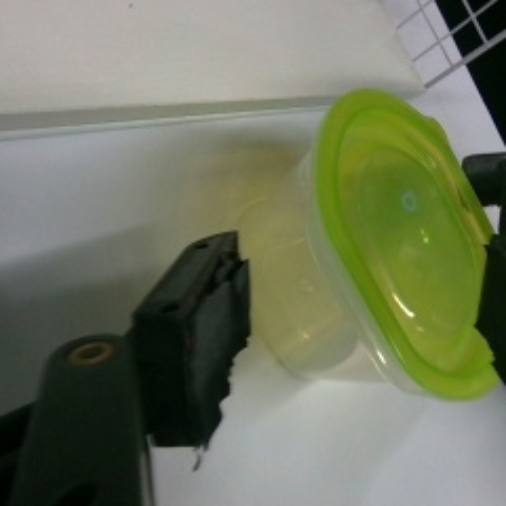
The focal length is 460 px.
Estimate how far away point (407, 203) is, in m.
0.158
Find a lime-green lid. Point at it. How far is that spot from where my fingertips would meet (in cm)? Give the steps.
Where the fingertips would meet: pixel (359, 283), depth ≈ 11.4 cm
Lime-green lid: pixel (403, 216), depth ≈ 15.3 cm
Ahead = object depth − fingertip depth = 15.3 − 11.4 = 3.9 cm
Right of the fingertips ≈ 1.8 cm
Down from the fingertips ≈ -2.0 cm
Distance = √(ahead² + right² + down²) = √(3.9² + 1.8² + (-2.0)²) = 4.7 cm
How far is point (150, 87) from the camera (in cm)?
14.8
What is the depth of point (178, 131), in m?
0.169
